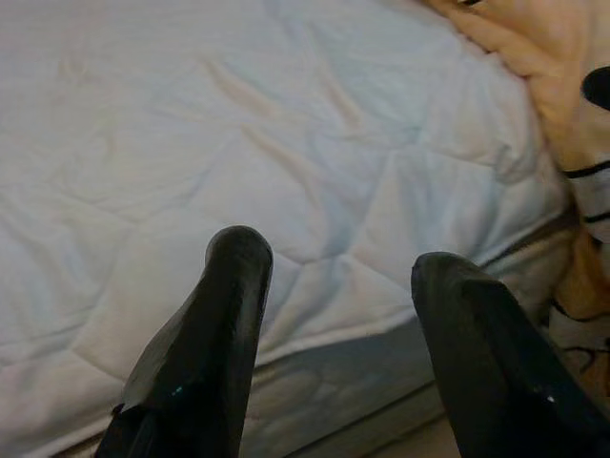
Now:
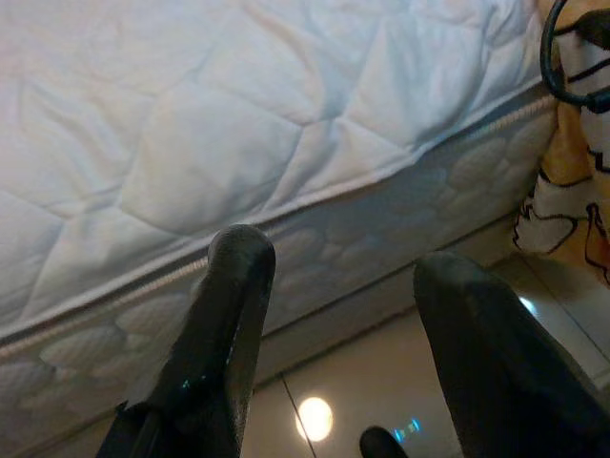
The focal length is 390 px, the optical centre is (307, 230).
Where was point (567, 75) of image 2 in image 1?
[584, 216]
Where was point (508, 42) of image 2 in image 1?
[521, 180]
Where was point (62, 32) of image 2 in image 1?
[49, 144]
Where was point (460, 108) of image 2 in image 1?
[476, 245]
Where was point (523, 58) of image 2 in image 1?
[537, 195]
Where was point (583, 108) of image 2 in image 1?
[603, 246]
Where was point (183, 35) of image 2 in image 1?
[178, 156]
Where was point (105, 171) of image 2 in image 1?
[66, 308]
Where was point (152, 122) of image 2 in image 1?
[131, 252]
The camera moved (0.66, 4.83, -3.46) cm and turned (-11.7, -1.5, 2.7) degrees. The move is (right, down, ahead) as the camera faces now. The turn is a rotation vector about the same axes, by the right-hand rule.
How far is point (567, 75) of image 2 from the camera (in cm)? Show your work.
Match in image 1: (584, 216)
Lens distortion: small
Without the rotation = (584, 216) rotated by (11.7, 1.5, -2.7) degrees = (606, 119)
Disparity in y = 119 − 75 = 44 px
Pixels from centre = 119 − 230 = -111 px
Depth = (focal length × move down − pixels from centre × move ahead) / disparity = (390 × 4.83 − (-111) × (-3.46)) / 44 = (1883.7 − 384.06) / 44 = 1499.64 / 44 = 34.1 cm
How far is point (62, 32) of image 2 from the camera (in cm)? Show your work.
Match in image 1: (49, 144)
Lens distortion: small
Without the rotation = (49, 144) rotated by (11.7, 1.5, -2.7) degrees = (41, 71)
Disparity in y = 71 − 32 = 39 px
Pixels from centre = 71 − 230 = -159 px
Depth = (focal length × move down − pixels from centre × move ahead) / disparity = (390 × 4.83 − (-159) × (-3.46)) / 39 = (1883.7 − 550.14) / 39 = 1333.56 / 39 = 34.2 cm
